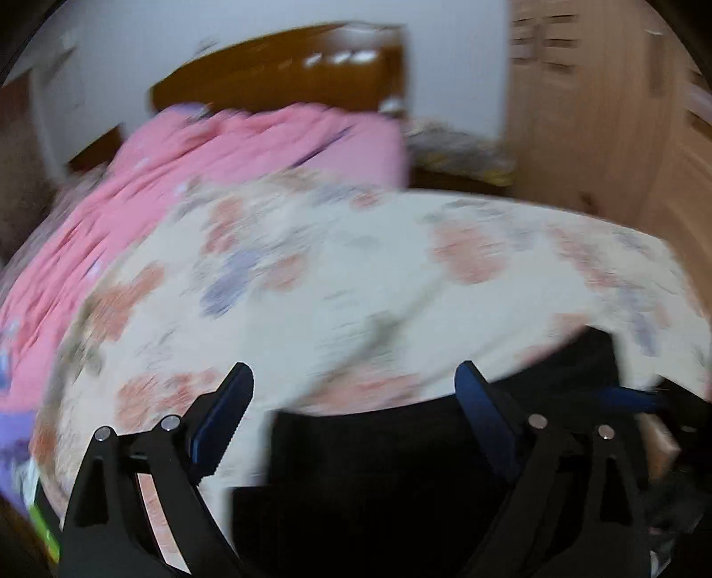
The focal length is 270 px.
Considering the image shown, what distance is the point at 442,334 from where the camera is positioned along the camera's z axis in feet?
0.758

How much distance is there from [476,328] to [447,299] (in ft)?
0.139

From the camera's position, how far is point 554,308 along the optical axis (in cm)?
23.6

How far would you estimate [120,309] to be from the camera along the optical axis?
0.268 m

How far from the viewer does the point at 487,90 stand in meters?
1.111

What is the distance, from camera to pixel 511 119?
1.091 meters

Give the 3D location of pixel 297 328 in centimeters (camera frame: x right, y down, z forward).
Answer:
(-5.2, 3.2, 24.7)

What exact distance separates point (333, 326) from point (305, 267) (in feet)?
0.285

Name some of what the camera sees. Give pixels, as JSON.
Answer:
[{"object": "pants", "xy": [399, 467]}]

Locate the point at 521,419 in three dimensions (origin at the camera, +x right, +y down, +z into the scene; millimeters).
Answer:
(52, 39, 68)

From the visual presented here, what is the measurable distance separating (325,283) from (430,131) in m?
1.409

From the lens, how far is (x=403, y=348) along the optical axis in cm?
22.5

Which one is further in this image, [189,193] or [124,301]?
[189,193]

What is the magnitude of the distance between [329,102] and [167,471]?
1555 millimetres

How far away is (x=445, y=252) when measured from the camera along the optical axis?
0.299 m

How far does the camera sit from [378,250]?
30.8cm

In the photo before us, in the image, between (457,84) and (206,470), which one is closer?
(206,470)

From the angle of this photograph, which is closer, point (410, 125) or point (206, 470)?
point (206, 470)
